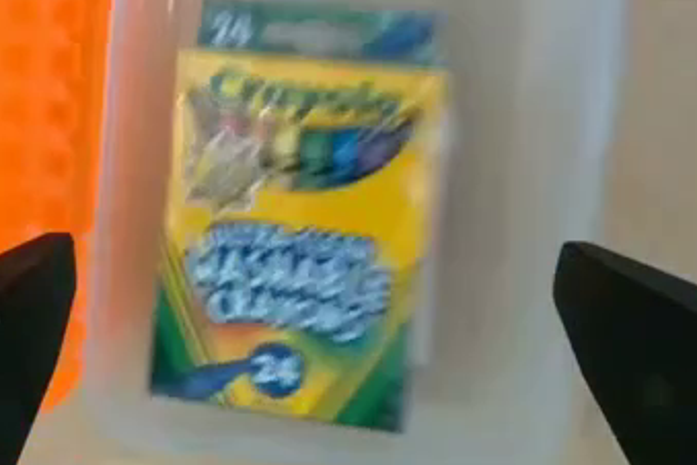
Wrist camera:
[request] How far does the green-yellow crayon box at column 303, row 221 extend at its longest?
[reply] Roughly 4.8 inches.
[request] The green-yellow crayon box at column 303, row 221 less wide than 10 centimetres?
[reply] Yes
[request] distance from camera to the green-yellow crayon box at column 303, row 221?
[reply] Close to 6.9 inches.
